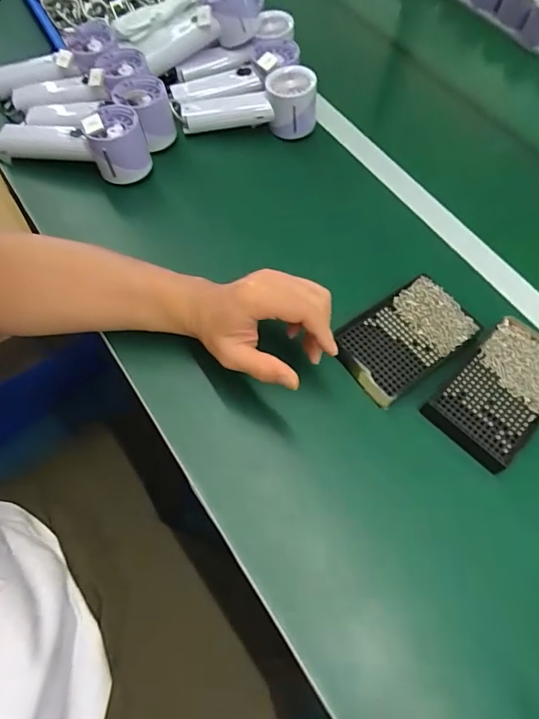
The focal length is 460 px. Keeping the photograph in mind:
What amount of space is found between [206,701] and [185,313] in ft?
1.36

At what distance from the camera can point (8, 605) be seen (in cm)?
36.0

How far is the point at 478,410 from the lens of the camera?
1.448ft

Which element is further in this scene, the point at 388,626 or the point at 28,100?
the point at 28,100

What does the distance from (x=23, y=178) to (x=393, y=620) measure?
67.1 centimetres

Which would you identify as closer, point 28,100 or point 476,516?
point 476,516

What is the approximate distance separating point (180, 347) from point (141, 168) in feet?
0.78

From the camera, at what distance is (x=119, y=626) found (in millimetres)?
512

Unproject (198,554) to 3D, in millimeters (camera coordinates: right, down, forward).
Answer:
(-83, 230, 541)

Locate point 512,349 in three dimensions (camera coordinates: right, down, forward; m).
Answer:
(0.243, -0.010, 0.465)

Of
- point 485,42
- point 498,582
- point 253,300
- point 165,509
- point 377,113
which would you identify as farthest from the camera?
point 377,113

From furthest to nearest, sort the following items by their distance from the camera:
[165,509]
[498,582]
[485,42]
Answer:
[485,42] → [165,509] → [498,582]

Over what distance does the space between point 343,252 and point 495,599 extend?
1.432 ft

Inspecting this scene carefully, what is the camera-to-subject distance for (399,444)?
49.9 cm

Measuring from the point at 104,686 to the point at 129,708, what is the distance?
0.12 m

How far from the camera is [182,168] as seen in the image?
1.967ft

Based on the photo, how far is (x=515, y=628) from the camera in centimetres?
46.5

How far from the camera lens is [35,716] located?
12.65 inches

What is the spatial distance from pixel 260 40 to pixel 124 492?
600mm

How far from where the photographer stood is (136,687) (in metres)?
0.49

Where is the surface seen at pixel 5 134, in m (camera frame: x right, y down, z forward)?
(-0.313, -0.267, 0.554)

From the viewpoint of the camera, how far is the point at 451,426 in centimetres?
43.2

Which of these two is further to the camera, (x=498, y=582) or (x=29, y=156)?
(x=29, y=156)
